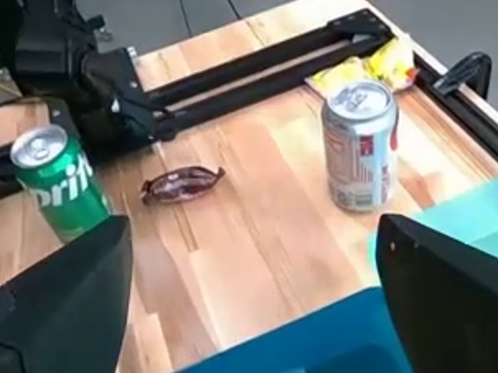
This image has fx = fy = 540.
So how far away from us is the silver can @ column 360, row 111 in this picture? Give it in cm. The camera is 44.4 centimeters from the silver can @ column 360, row 111.
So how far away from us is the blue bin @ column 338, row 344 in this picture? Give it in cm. The camera is 41.7 centimeters from the blue bin @ column 338, row 344.
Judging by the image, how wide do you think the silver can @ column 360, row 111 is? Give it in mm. Looks like 60 millimeters.
